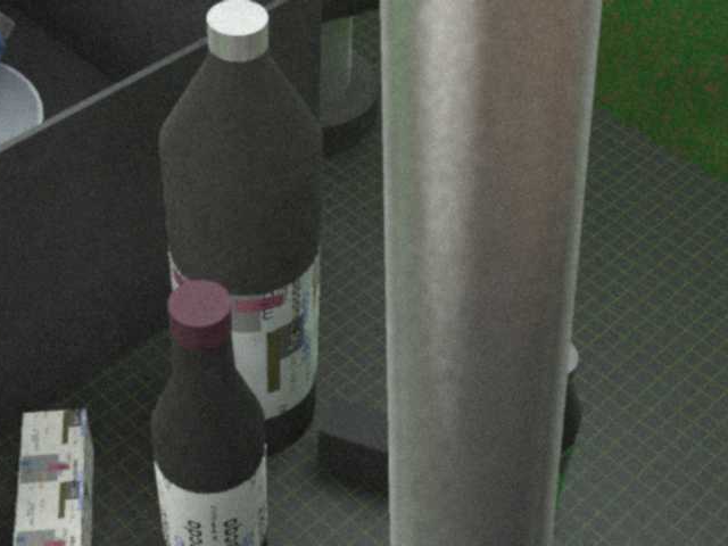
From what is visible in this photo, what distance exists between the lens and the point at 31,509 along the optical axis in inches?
29.49

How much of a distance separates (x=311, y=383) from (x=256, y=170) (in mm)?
202

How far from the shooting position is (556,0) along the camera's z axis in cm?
36.9

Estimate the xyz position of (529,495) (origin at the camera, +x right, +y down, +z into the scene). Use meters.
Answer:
(0.063, 0.084, 0.493)

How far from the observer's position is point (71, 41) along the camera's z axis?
1112mm

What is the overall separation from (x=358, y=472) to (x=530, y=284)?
0.418 m

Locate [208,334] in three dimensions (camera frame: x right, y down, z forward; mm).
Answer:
(-73, 29, 613)

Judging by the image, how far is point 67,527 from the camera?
0.742 metres

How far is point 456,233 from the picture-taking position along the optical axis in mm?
415

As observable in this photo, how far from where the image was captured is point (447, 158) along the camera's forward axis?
400 mm

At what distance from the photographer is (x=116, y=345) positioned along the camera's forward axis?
0.879 meters

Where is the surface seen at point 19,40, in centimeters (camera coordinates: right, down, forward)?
(-29.9, -20.2, 112.6)

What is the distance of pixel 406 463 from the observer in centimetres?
49.4

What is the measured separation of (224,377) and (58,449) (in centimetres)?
18.6

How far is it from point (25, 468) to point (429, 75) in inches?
18.68

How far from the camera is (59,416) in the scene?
79.5cm
